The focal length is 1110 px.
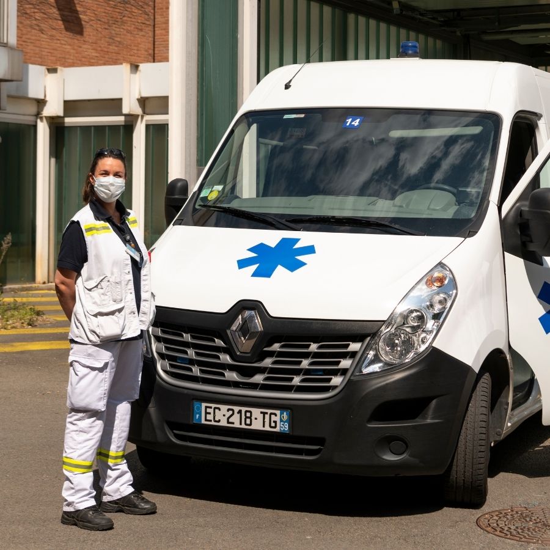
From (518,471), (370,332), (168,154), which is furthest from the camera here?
(168,154)

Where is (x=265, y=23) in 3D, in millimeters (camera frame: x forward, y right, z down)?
(15047, -128, -3403)

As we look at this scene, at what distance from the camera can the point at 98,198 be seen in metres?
5.67

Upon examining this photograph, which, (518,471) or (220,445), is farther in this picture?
(518,471)

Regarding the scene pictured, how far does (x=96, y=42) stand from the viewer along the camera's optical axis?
26.2 metres

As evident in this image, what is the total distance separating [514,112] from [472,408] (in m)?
1.99

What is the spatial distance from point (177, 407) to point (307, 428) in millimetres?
710

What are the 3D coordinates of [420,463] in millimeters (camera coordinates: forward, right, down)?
(5539, 723, 939)

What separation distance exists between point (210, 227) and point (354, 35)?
11.0 metres

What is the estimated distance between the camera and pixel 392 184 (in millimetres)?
6414

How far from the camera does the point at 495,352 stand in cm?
598

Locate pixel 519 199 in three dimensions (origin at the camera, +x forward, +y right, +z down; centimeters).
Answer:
(634, 140, -43)

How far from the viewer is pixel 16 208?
1819 cm

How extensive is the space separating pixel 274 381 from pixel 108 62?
2217 centimetres

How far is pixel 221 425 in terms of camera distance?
5.64 metres

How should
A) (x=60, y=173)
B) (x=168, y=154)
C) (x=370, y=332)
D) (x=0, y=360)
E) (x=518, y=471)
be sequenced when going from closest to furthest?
(x=370, y=332) → (x=518, y=471) → (x=0, y=360) → (x=168, y=154) → (x=60, y=173)

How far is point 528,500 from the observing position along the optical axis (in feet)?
20.4

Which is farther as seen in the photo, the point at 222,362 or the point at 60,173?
the point at 60,173

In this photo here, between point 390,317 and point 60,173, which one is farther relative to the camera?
point 60,173

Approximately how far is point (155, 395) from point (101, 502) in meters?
0.65

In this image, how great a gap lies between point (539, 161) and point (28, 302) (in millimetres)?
11258

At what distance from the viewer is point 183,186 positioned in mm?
7164

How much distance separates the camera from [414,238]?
19.5 ft
